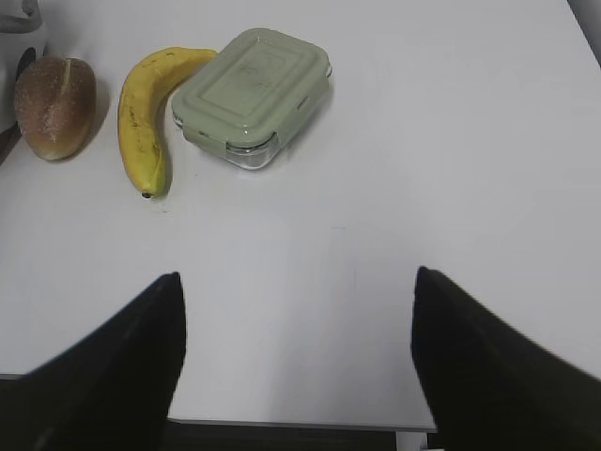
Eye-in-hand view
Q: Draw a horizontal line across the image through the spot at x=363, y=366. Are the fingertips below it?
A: No
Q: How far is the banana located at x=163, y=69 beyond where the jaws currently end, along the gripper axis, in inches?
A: 15.2 in
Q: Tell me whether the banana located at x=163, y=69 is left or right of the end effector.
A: Left
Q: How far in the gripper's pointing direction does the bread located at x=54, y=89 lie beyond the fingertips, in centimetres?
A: 32.8 cm
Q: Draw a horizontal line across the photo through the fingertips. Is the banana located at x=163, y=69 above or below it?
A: Above
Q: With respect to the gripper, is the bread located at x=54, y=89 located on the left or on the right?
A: Left
